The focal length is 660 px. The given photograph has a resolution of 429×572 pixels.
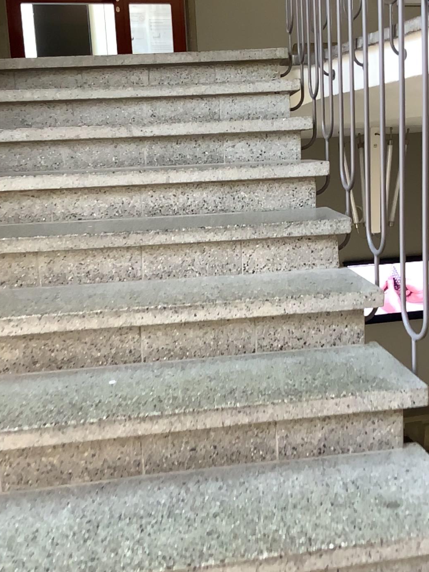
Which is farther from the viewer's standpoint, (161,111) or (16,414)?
(161,111)

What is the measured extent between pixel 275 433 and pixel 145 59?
2132 mm

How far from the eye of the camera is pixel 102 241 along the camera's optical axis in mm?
2060

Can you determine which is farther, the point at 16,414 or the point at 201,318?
the point at 201,318

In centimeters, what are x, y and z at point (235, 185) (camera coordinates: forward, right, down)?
(226, 7, -35)

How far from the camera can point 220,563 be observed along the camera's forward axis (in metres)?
1.21

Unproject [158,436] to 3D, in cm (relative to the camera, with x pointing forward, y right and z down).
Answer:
(147, -12, 33)

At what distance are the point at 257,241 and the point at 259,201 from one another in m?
0.24

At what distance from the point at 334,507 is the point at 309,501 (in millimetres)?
54

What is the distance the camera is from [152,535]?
4.22 feet

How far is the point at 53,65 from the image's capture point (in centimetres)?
312

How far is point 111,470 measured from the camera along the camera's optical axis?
4.91 feet

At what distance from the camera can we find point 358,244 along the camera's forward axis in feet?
6.46

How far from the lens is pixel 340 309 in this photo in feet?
5.75

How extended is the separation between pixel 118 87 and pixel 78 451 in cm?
190

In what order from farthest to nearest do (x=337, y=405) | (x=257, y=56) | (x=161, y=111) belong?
(x=257, y=56) → (x=161, y=111) → (x=337, y=405)

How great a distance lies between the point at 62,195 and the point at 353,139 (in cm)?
100

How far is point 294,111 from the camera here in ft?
8.80

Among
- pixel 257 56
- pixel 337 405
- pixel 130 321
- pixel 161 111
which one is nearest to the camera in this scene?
pixel 337 405

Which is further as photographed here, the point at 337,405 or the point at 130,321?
the point at 130,321

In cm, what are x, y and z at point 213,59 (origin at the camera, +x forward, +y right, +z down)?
(294, 0, -103)

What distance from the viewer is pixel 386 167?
5.71ft

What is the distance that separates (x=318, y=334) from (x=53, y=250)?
85 cm
